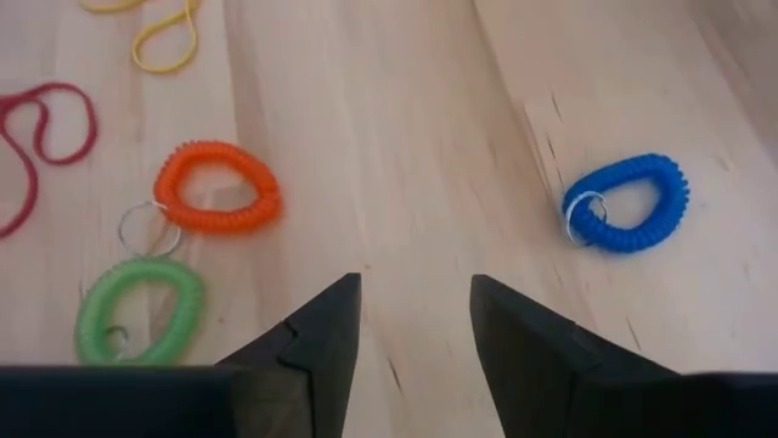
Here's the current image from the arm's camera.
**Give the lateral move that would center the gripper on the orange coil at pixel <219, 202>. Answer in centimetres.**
8.8 centimetres left

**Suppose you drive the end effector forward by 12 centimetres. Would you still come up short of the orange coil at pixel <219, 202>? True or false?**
false

